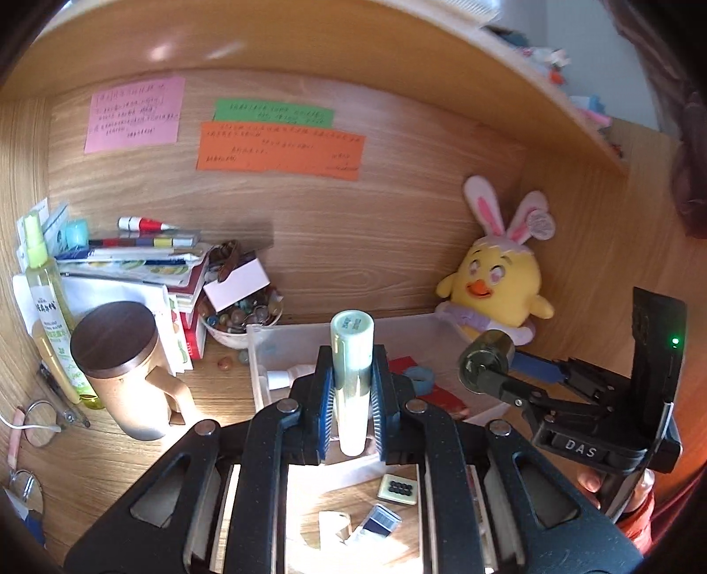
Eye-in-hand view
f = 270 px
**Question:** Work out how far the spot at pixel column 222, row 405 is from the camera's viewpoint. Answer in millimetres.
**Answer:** 247 millimetres

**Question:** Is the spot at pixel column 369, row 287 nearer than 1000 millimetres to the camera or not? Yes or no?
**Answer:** yes

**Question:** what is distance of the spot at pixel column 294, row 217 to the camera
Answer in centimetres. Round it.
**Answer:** 34 centimetres

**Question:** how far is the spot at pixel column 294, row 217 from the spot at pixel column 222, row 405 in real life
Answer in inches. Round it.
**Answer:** 10 inches

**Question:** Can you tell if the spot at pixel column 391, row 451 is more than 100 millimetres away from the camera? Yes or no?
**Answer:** no

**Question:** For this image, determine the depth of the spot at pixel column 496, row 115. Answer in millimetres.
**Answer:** 252 millimetres

